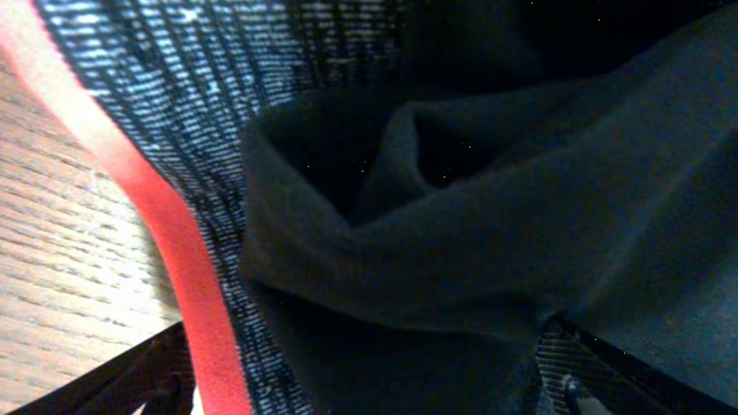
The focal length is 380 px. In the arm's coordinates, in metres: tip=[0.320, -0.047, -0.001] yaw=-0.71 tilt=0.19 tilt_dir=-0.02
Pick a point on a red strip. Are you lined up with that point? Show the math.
Red strip: pixel (50, 80)
Where the gripper would land: (368, 340)
Gap right in the picture ≈ -0.061 m
Gap up in the picture ≈ 0.063 m
Picture right, in the arm's axes = (cos(yaw), sin(yaw)) = (cos(-0.71), sin(-0.71)) = (0.758, -0.652)
Picture up, in the arm's axes = (-sin(yaw), cos(yaw)) = (0.652, 0.758)
Move = gap right × picture right + gap up × picture up = -0.061 × (0.758, -0.652) + 0.063 × (0.652, 0.758) = (-0.005, 0.088) m
New position = tip + move = (0.320, -0.047) + (-0.005, 0.088) = (0.315, 0.041) m
Length of the move = √((-0.005)² + 0.088²) = 0.088 m
Lined up (within 0.02 m)? 0.088 ≥ 0.02, so no
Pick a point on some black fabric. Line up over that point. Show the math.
Black fabric: pixel (462, 214)
Where the gripper would land: (368, 340)
Gap right in the picture ≈ 0.019 m
Gap up in the picture ≈ 0.036 m
Picture right, in the arm's axes = (cos(yaw), sin(yaw)) = (cos(-0.71), sin(-0.71)) = (0.758, -0.652)
Picture up, in the arm's axes = (-sin(yaw), cos(yaw)) = (0.652, 0.758)
Move = gap right × picture right + gap up × picture up = 0.019 × (0.758, -0.652) + 0.036 × (0.652, 0.758) = (0.038, 0.015) m
New position = tip + move = (0.320, -0.047) + (0.038, 0.015) = (0.358, -0.032) m
Length of the move = √(0.038² + 0.015²) = 0.041 m
Lined up before the move (within 0.02 m)? 0.041 ≥ 0.02, so no
